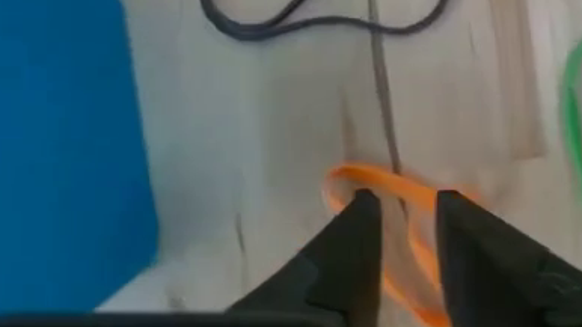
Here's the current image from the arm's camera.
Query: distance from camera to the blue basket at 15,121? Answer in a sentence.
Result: The camera sees the blue basket at 15,121 at a depth of 0.127 m.
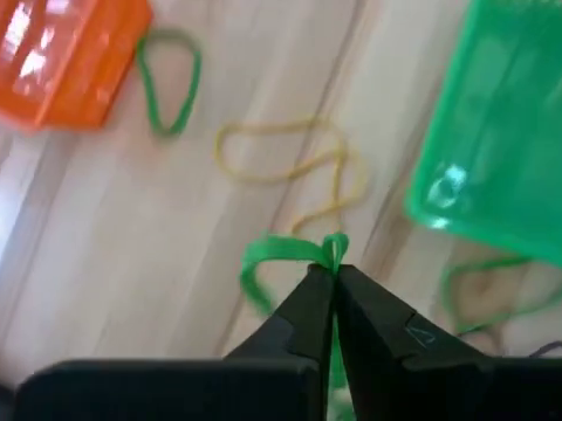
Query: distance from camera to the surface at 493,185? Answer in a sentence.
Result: The camera sees the surface at 493,185 at a depth of 0.202 m.
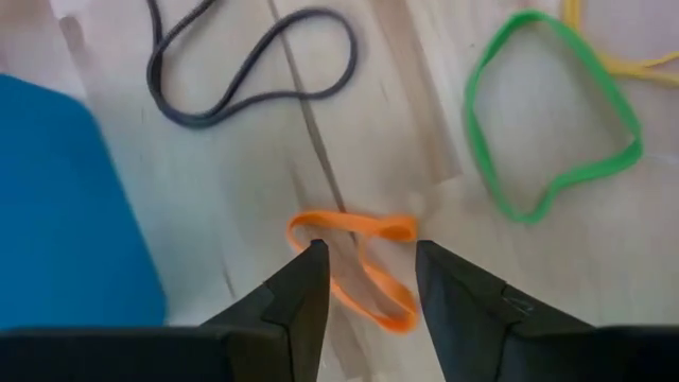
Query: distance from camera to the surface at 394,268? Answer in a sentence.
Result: The camera sees the surface at 394,268 at a depth of 0.127 m.
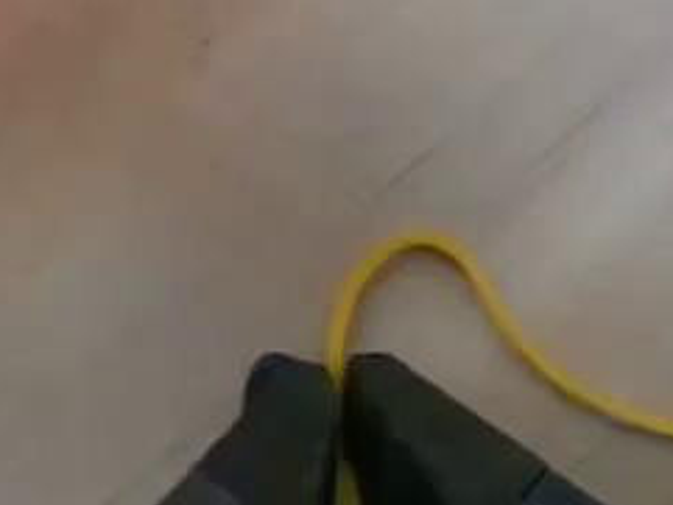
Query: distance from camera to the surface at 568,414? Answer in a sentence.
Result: The camera sees the surface at 568,414 at a depth of 0.105 m.
